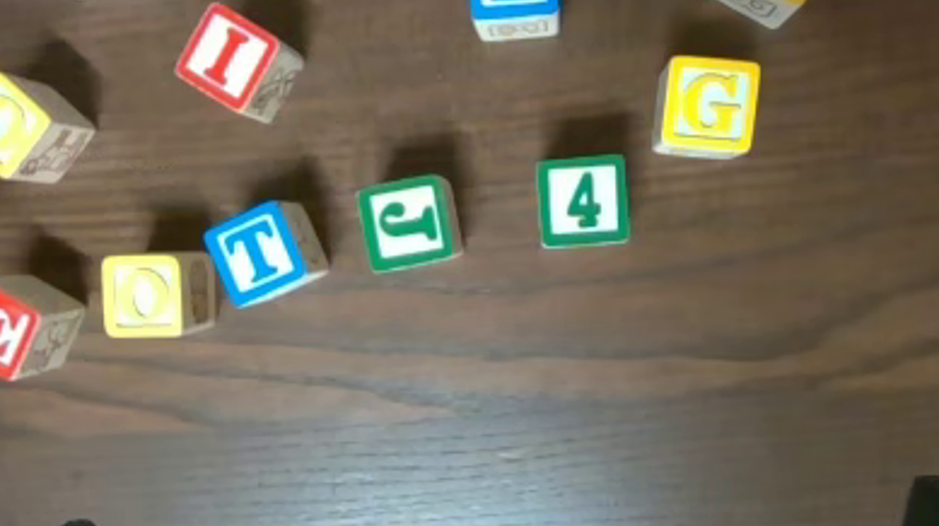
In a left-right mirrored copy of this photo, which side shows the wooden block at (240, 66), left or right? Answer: Right
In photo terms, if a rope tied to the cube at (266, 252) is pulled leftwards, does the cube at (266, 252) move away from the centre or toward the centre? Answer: Away from the centre
